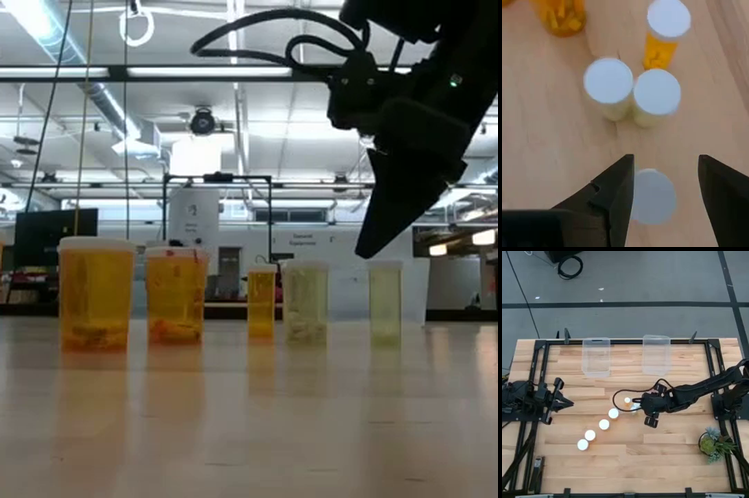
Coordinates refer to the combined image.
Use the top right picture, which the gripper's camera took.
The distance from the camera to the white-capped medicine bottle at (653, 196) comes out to 111 millimeters.
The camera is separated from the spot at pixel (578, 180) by 172 millimeters.
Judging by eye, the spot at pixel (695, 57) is 190 millimeters from the camera.
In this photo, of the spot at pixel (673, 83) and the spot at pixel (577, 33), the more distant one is the spot at pixel (577, 33).
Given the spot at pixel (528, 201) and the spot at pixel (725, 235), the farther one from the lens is the spot at pixel (528, 201).
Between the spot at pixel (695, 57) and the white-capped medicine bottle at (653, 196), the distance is 133 millimeters.
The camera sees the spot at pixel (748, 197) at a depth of 61 millimeters.
